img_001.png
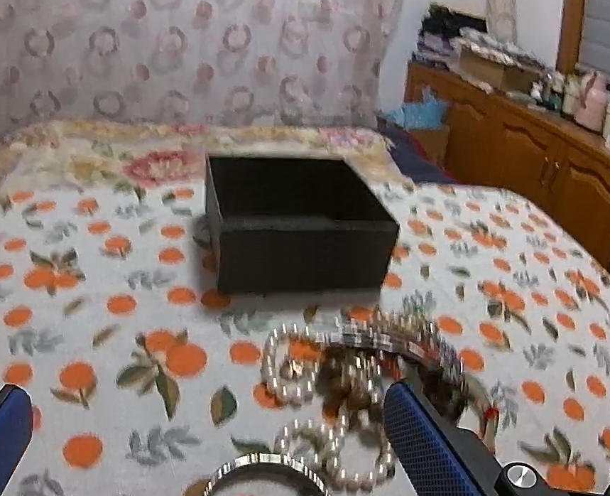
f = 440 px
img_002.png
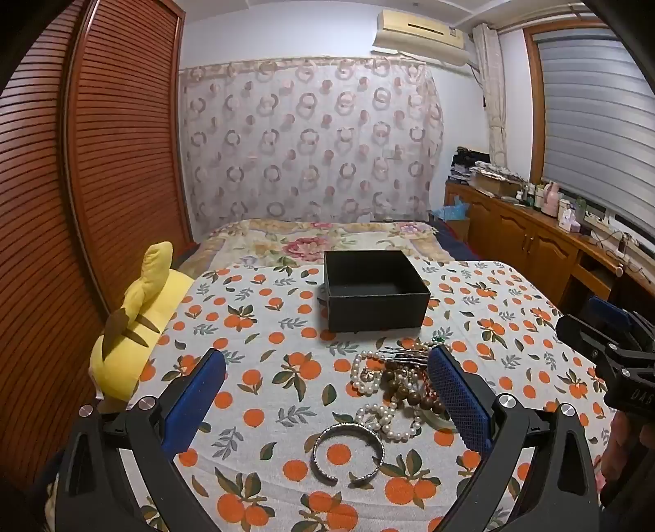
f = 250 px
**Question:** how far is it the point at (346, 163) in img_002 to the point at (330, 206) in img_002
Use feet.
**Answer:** 1.4 feet

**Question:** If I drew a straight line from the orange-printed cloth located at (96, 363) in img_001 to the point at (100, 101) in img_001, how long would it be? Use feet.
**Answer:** 6.7 feet

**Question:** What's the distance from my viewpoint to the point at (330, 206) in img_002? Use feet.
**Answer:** 7.2 feet

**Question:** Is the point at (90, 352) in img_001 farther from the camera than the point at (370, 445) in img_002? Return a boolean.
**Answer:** true

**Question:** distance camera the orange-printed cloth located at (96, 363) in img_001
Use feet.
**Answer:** 0.8 feet

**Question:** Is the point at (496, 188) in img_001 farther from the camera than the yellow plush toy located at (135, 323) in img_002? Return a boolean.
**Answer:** true

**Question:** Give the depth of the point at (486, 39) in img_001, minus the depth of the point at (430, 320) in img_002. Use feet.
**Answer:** 4.5 feet

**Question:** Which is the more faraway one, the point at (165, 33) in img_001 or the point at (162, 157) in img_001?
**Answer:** the point at (165, 33) in img_001

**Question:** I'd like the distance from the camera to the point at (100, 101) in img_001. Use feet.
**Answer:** 6.2 feet

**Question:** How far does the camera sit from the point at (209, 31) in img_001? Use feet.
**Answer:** 6.3 feet

